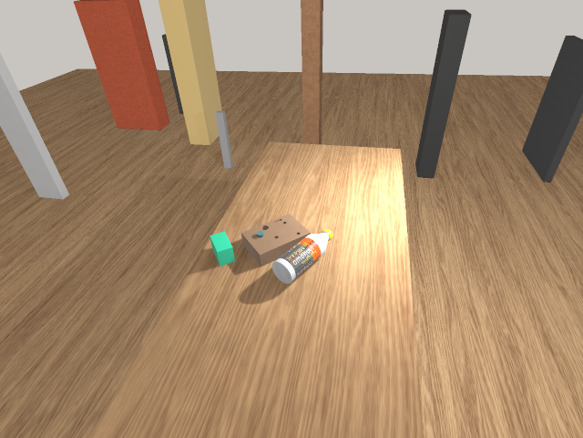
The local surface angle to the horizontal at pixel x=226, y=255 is 90 deg.
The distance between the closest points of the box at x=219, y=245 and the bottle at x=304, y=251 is 11.8 cm.
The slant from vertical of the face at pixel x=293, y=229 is 89 deg.
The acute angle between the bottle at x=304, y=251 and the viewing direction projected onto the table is 43 deg.
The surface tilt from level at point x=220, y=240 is 0 deg.
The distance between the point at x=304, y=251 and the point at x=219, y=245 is 22.4 cm.
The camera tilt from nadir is 54 deg.
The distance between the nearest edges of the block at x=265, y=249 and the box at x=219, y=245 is 4.1 cm.
